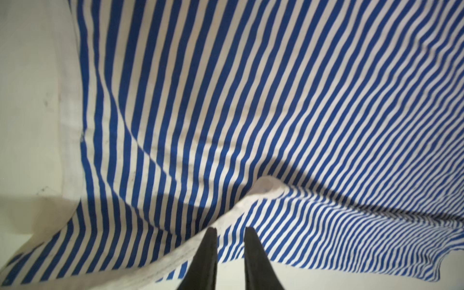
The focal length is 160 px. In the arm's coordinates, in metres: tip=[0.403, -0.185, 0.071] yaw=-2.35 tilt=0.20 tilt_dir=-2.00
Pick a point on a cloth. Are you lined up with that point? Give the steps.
Cloth: pixel (313, 94)
Where the gripper would land: (219, 178)
Offset right in the image ≈ 0.075 m
Offset up in the image ≈ 0.067 m
Image right, in the arm's axes = (cos(yaw), sin(yaw)) = (cos(-2.35), sin(-2.35)) = (-0.703, -0.711)
Image up, in the arm's axes = (-sin(yaw), cos(yaw)) = (0.711, -0.703)
Move = offset right × image right + offset up × image up = 0.075 × (-0.703, -0.711) + 0.067 × (0.711, -0.703) = (-0.005, -0.100) m
Target = tip + move = (0.403, -0.185) + (-0.005, -0.100) = (0.398, -0.285) m
Length of the move = √((-0.005)² + (-0.100)²) = 0.100 m
Lined up (within 0.02 m)? 0.100 ≥ 0.02, so no
